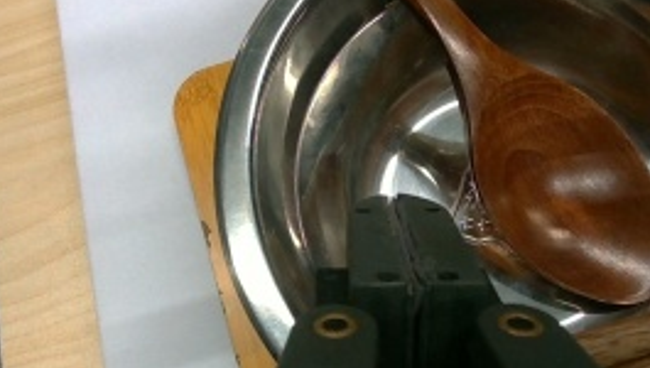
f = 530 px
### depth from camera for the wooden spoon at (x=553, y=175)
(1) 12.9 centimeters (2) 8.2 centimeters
1

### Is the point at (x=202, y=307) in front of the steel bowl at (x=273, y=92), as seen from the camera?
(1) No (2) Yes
1

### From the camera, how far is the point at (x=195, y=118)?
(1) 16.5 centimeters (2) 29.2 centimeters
1

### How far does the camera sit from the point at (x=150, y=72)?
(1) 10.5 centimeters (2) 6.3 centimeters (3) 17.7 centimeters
3

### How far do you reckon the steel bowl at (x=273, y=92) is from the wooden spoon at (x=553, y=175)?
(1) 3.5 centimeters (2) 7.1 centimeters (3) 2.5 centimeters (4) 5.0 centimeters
2

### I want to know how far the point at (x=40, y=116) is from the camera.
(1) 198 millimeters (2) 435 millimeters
1

